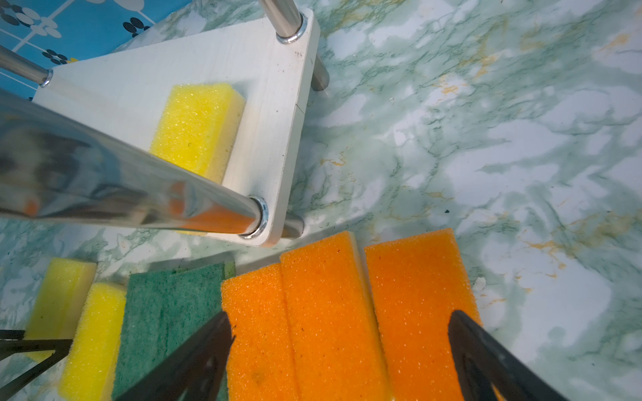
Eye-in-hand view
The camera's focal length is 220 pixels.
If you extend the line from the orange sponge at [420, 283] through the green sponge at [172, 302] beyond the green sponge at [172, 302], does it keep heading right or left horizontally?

left

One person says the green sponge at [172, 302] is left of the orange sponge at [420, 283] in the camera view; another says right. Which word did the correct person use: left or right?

left

